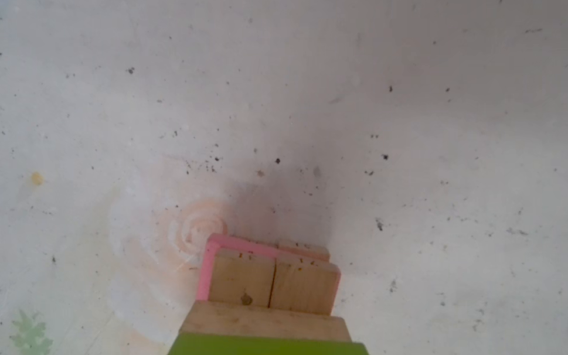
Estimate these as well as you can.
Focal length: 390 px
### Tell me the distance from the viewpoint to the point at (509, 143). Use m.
Measured from the camera, the point at (509, 143) is 0.195 m away.

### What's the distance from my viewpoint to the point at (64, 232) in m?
Measured from the camera, the point at (64, 232) is 0.195 m away.

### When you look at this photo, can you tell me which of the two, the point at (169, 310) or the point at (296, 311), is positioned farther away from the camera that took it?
When the point at (169, 310) and the point at (296, 311) are compared by camera distance, the farther is the point at (169, 310).

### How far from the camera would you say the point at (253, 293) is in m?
The camera's distance to the point at (253, 293) comes out to 0.152 m.

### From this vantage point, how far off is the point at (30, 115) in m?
Measured from the camera, the point at (30, 115) is 0.193 m away.

